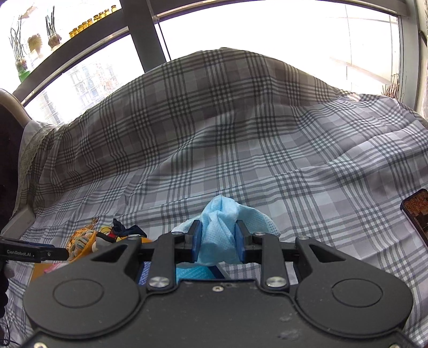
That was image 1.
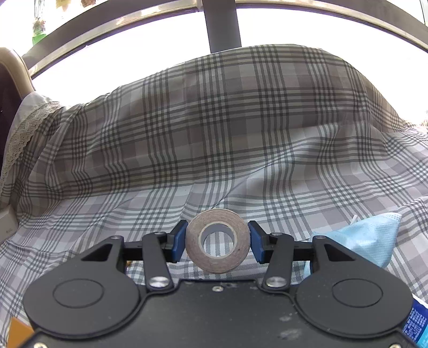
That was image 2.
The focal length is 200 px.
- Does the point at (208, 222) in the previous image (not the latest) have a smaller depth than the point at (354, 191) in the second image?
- Yes
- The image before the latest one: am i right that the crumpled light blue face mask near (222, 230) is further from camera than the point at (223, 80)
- No
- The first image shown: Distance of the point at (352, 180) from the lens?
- About 27.0 cm
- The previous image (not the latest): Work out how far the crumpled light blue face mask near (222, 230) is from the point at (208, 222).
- About 1.2 cm
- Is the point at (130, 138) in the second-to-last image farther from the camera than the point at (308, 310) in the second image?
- Yes
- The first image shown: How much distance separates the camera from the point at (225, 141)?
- About 44.3 cm
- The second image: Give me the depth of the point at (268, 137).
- About 32.3 cm
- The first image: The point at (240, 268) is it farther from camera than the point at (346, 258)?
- Yes
